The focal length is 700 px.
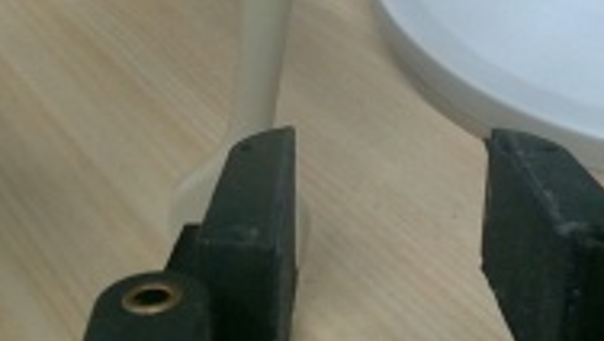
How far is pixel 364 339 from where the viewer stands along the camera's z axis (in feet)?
0.55

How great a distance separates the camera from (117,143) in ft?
0.73

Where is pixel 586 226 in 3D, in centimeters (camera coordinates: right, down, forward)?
(3.1, 0.6, 7.5)

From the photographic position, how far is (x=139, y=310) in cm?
6.8

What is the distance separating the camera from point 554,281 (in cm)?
7.7

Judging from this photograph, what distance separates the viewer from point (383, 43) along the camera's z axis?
22.8cm

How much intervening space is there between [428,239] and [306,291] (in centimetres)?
3.4

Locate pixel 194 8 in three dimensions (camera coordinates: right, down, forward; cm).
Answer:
(-3.9, -6.0, 25.6)

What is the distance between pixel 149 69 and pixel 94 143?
0.03 meters

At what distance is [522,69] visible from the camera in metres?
0.20

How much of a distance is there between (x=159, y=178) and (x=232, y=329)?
141 mm

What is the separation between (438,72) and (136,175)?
0.312 feet

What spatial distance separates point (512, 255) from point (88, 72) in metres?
0.19

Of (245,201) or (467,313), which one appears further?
(467,313)

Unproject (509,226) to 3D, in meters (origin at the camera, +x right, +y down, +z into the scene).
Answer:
(0.028, 0.007, 0.092)

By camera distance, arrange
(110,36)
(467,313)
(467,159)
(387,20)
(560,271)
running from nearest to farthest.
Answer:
(560,271), (467,313), (467,159), (387,20), (110,36)

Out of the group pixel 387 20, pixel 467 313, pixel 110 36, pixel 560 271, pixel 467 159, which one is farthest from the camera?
pixel 110 36

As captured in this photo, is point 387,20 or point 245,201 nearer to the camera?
point 245,201

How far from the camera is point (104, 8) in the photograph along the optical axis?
10.44 inches

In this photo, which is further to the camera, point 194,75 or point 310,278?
point 194,75

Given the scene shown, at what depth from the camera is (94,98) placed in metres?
0.24

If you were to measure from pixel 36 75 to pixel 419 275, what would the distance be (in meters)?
0.15

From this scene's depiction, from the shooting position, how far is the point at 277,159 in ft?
0.31
